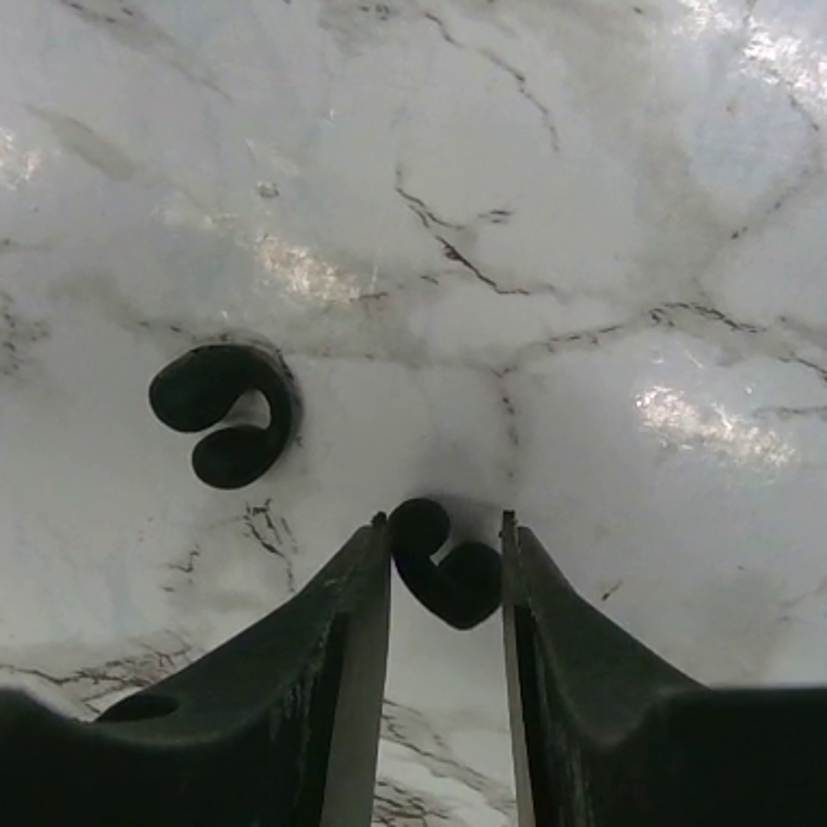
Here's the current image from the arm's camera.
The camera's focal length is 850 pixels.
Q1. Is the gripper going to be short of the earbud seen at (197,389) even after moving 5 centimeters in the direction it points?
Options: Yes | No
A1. No

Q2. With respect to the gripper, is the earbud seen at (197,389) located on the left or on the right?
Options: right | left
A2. left

